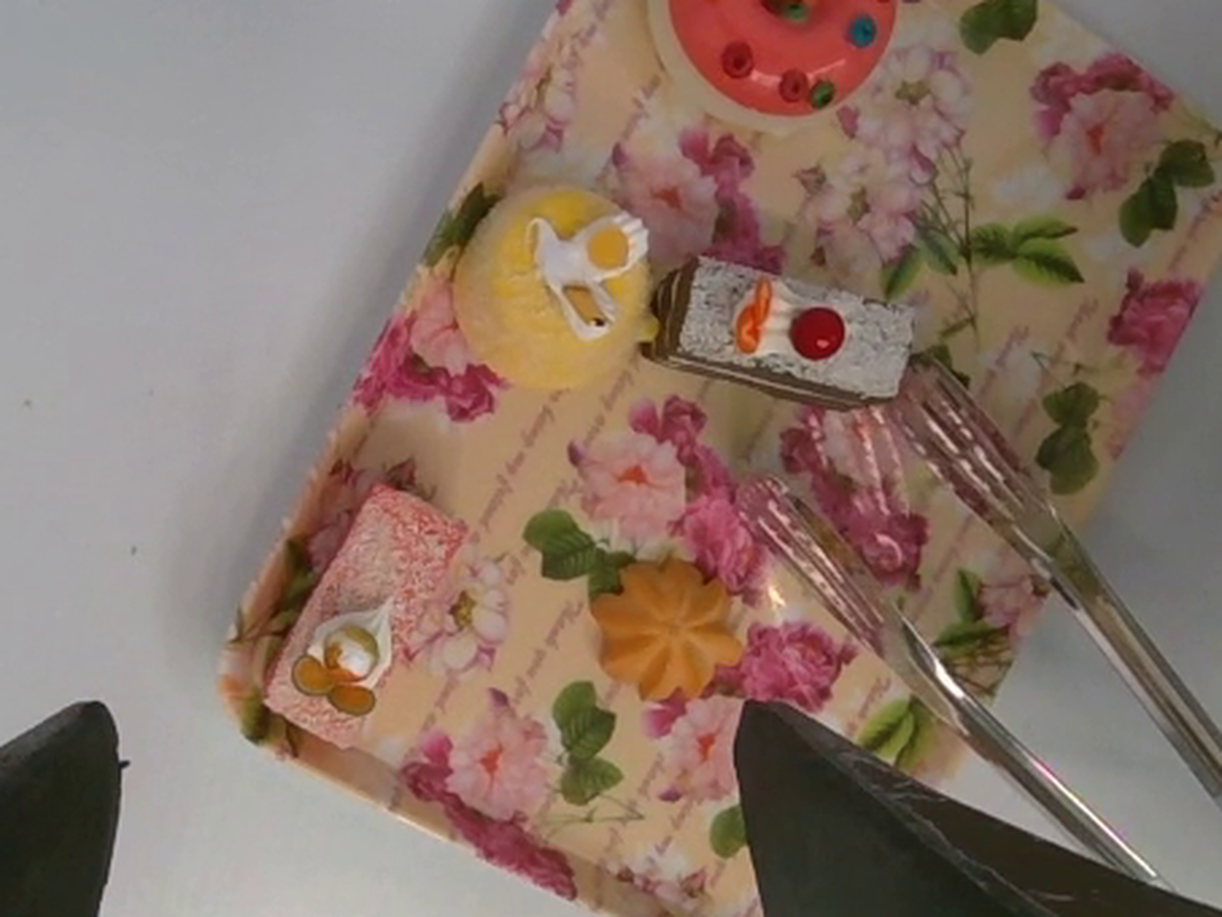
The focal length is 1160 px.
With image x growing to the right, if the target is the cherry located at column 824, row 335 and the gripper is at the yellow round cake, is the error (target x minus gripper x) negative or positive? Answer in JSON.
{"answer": "positive"}
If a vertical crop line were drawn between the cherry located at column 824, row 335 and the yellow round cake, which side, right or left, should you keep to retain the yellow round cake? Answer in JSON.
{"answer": "left"}
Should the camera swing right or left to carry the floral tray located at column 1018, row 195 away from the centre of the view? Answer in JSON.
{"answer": "left"}
